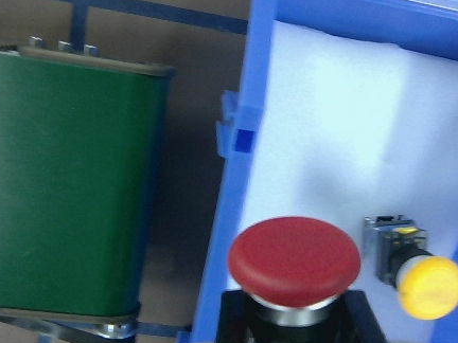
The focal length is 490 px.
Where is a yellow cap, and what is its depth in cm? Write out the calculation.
Location: (432, 285)
Edges: (431, 256), (431, 319)
Size in pixels = 319 - 256 = 63 px
True size ≈ 3.5 cm
Distance from the camera = focal length × true size / size in pixels = 490 × 3.5 / 63 = 27.2 cm
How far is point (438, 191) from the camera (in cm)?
35.0
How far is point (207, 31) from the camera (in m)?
0.338
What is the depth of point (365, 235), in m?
0.346
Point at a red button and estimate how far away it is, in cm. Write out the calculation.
Location: (295, 262)
Edges: (228, 262), (359, 262)
Size in pixels = 359 - 228 = 131 px
True size ≈ 4.1 cm
Distance from the camera = focal length × true size / size in pixels = 490 × 4.1 / 131 = 15.3 cm
